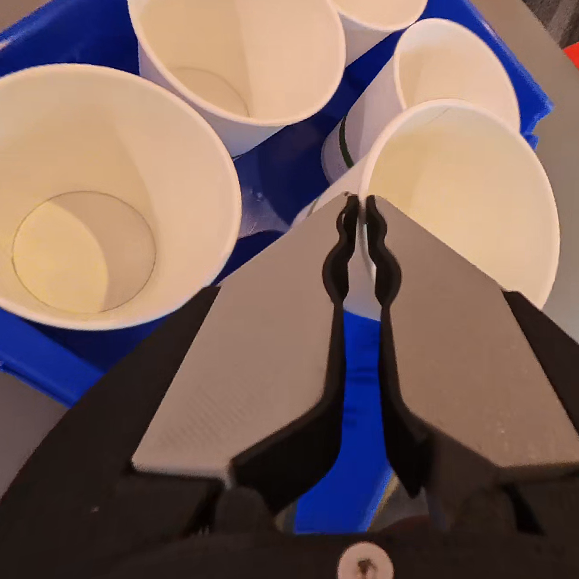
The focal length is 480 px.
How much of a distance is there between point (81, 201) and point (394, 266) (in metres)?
0.207

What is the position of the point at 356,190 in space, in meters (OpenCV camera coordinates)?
(0.022, -0.031, 0.143)

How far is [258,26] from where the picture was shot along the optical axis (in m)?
0.231

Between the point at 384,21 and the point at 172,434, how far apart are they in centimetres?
24.8

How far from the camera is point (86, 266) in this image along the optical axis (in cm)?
25.8

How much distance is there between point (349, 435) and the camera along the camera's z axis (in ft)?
0.723

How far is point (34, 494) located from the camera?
0.069 meters

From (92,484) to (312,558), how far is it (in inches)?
1.23

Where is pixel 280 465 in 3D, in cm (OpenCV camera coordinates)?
(0.0, 2.4, 7.1)

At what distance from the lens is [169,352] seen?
0.284 feet

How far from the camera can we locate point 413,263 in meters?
0.100

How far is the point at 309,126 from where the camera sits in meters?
0.323

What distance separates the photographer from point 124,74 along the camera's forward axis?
0.561 ft

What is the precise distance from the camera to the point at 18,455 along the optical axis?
24.9cm

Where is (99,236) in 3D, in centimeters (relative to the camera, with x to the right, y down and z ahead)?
(-9.3, -3.0, 26.2)
